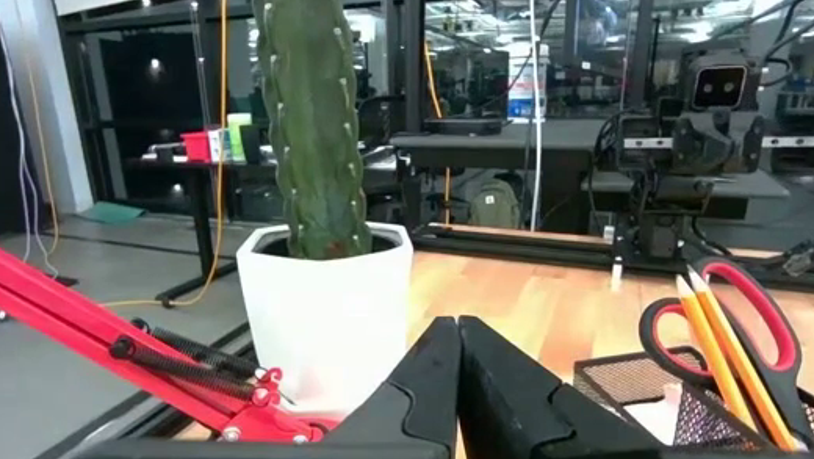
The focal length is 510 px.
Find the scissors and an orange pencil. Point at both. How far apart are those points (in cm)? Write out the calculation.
Scissors: at (777, 373), depth ≈ 25.5 cm
Orange pencil: at (717, 364), depth ≈ 24.7 cm
Difference across the image ≈ 3.7 cm
Depth difference = 25.5 − 24.7 = 0.8 cm
Total distance = √(difference across the image² + depth difference²) = √(3.7² + 0.8²) = 3.8 cm
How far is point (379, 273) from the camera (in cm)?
36.4
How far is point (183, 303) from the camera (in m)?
2.833
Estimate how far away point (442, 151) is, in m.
1.136
